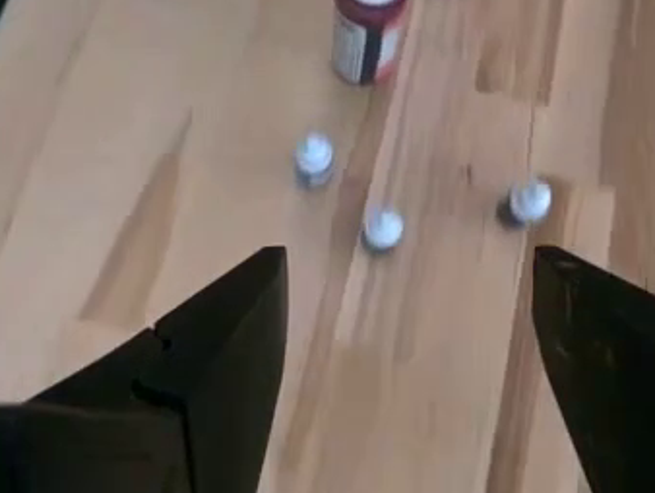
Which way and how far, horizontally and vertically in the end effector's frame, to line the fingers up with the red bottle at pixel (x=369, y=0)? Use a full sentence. The sideways and vertical offset from the gripper's axis to the red bottle at pixel (x=369, y=0) is 0.006 m left and 0.025 m up.
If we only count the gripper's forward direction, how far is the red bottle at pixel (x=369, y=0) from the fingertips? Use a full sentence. The fingertips would draw even with the red bottle at pixel (x=369, y=0) after a forward move of 0.183 m.
